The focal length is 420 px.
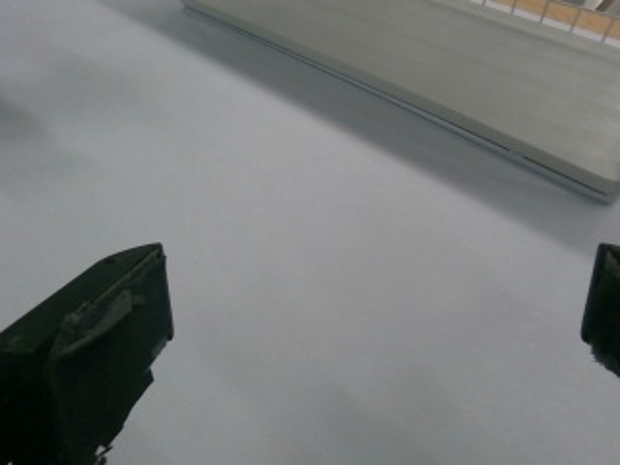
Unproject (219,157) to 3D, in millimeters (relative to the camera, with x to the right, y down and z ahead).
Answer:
(-56, -47, 268)

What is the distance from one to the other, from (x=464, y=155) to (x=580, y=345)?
12.9 cm

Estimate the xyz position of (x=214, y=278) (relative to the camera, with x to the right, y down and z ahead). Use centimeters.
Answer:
(-4.7, 2.2, 21.1)

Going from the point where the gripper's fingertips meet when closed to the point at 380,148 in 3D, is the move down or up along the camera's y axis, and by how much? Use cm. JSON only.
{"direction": "up", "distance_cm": 6.0}

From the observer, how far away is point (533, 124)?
0.823 feet

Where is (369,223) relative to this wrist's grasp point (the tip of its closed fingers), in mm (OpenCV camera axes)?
(16, -11, 116)

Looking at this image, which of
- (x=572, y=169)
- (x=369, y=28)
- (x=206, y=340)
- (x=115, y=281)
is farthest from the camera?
(x=369, y=28)

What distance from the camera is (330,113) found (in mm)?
291

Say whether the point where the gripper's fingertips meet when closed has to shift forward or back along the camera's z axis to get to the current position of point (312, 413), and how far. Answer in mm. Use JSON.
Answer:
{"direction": "forward", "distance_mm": 56}

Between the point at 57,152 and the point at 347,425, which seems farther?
the point at 57,152

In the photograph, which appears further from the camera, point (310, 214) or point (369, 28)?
point (369, 28)

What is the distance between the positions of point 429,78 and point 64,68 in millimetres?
282

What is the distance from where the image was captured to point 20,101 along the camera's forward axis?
317 millimetres

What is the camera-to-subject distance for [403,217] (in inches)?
9.01

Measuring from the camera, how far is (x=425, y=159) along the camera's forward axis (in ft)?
0.843

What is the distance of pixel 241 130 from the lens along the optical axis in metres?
0.284

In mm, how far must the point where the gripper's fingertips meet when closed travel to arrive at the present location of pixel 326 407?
86

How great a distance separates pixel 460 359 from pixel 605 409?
0.058 metres

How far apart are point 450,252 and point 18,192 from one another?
0.249m

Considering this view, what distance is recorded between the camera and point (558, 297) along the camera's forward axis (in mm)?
192

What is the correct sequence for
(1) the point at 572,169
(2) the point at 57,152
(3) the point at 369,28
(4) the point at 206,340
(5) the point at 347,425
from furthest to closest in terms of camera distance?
(3) the point at 369,28 > (2) the point at 57,152 > (1) the point at 572,169 > (4) the point at 206,340 > (5) the point at 347,425

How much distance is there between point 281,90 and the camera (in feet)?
1.023

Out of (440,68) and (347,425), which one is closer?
(347,425)

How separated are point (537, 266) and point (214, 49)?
11.69 inches

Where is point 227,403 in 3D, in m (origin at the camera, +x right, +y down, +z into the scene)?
(-0.033, 0.069, 0.172)

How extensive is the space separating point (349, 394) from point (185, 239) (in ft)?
0.387

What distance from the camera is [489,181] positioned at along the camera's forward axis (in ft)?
0.796
